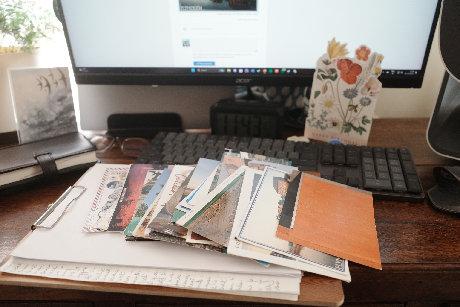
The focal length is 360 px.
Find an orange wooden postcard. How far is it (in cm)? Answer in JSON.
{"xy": [335, 221], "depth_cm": 42.3}
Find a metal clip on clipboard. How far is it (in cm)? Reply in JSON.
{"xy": [55, 206], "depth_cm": 46.1}
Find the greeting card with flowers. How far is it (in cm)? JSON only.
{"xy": [343, 95], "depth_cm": 60.3}
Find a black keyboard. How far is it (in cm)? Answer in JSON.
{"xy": [306, 157], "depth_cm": 54.8}
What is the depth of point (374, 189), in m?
0.486
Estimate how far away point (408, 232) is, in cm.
43.7
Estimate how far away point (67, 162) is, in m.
0.536
